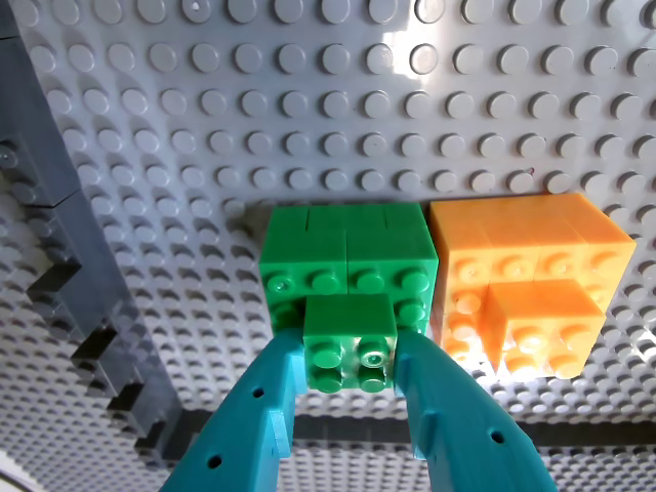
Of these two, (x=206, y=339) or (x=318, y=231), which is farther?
(x=206, y=339)

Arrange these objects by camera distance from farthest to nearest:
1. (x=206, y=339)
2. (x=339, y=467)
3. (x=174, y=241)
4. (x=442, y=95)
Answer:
(x=339, y=467) → (x=206, y=339) → (x=174, y=241) → (x=442, y=95)

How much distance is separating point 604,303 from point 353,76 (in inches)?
2.46

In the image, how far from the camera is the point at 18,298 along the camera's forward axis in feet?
0.36

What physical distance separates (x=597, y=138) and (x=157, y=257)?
0.319 ft

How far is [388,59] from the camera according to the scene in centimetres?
6.6

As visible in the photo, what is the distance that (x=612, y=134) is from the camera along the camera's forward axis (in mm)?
73

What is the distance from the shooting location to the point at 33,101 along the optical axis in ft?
0.23

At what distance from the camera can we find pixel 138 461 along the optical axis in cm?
17.7

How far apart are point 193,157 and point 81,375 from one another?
2.38 inches

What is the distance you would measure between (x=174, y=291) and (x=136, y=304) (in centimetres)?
1.3

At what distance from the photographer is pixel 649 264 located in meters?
0.09

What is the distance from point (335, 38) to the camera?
0.213 ft

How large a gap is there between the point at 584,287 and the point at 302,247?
51 millimetres

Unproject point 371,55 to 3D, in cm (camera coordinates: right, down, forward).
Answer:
(0.9, -3.6, 6.6)

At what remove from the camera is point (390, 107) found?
0.233 feet

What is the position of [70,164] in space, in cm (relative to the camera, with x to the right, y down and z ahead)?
(-5.2, -2.2, 8.2)

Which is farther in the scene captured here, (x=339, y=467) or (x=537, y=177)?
(x=339, y=467)

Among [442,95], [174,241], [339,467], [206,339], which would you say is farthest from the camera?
[339,467]

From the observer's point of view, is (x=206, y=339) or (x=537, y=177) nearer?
(x=537, y=177)

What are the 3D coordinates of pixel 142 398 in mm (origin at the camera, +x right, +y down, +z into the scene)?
(-50, 37, 113)

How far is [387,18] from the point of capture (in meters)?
0.06

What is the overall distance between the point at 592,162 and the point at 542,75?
0.070ft
